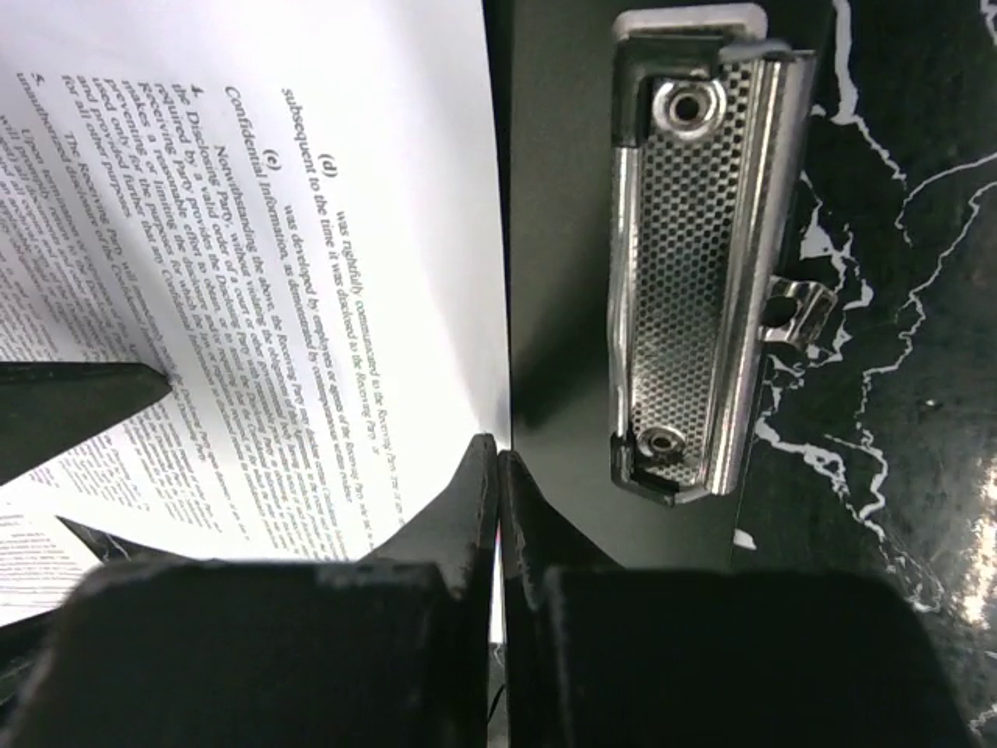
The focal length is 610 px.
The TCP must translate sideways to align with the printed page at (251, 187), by 5.4 cm left.
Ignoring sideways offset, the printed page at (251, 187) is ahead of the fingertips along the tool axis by 3.7 cm.
